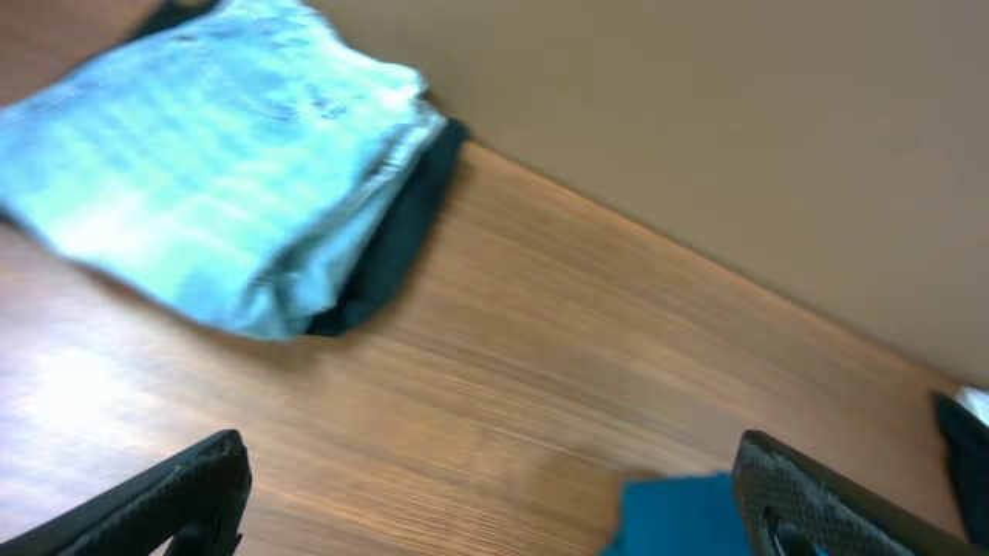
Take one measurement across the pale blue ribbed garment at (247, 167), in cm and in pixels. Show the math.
True size: about 23.5 cm
Edges: (81, 68), (367, 240)
Size in pixels = sqrt((367 - 81)^2 + (240 - 68)^2) = 334 px
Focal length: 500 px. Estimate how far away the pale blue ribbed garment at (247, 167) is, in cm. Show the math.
Distance from the camera = focal length * true size / size in pixels = 500 * 23.5 / 334 = 35.2 cm
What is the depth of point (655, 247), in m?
0.57
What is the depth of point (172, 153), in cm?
34.7
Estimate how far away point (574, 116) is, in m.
0.48
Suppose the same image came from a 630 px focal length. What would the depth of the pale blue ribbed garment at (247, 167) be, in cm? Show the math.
Distance from the camera = focal length * true size / size in pixels = 630 * 23.5 / 334 = 44.3 cm
